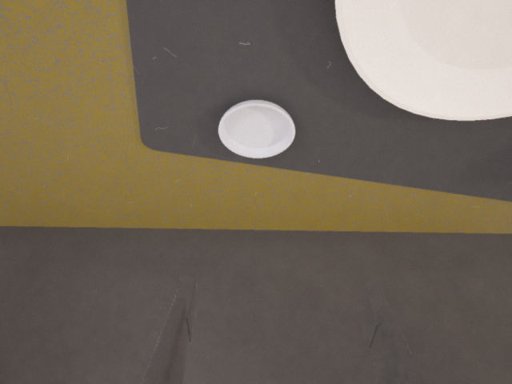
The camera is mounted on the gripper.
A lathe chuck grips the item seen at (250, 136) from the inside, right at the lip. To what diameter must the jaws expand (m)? about 0.057 meters
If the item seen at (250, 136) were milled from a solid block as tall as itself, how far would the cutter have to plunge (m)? about 0.007 meters
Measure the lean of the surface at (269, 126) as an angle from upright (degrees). about 90°
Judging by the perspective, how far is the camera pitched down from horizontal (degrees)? about 35°
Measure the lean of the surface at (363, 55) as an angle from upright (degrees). about 65°
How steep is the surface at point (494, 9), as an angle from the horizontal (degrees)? about 0°
